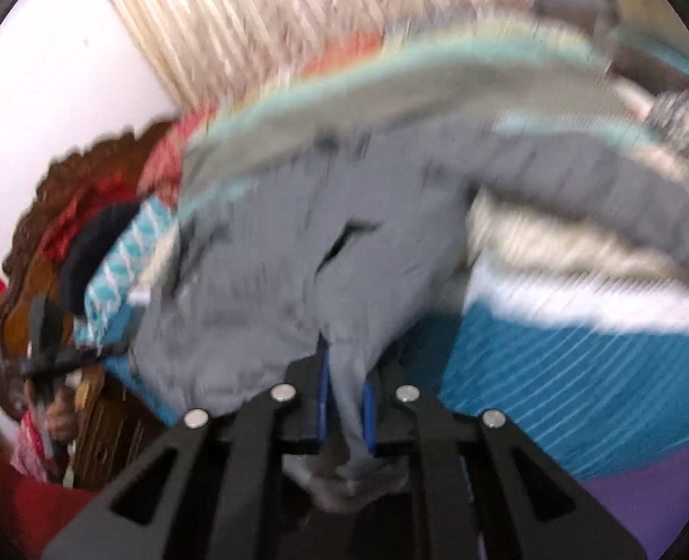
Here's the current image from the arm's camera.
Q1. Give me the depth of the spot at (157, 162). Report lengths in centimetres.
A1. around 88.0 centimetres

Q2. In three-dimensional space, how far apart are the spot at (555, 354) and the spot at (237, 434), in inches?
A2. around 8.7 inches

